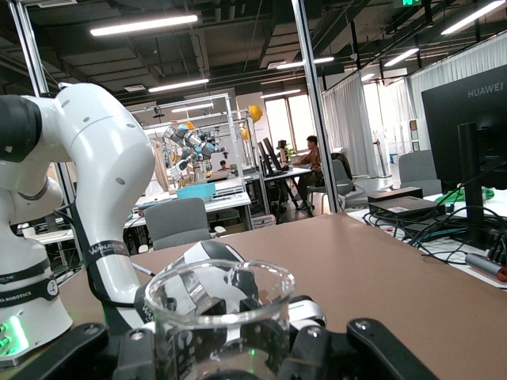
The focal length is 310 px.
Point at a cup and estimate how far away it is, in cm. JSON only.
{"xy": [203, 298], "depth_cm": 13.6}
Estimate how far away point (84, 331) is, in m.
0.11
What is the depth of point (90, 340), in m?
0.10
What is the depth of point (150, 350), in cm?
10.5
